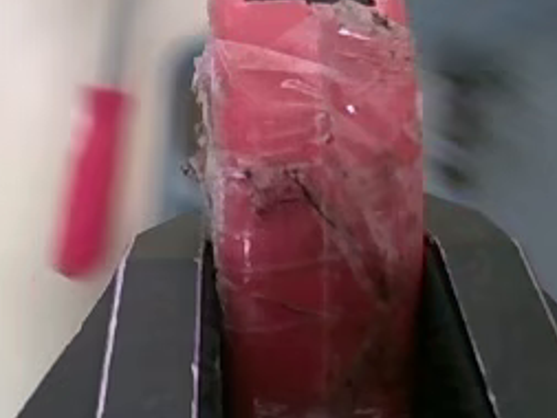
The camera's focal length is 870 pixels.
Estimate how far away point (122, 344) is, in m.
0.068
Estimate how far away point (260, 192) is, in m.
0.070
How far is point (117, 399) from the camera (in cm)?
6.4
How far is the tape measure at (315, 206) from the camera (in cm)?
7.4
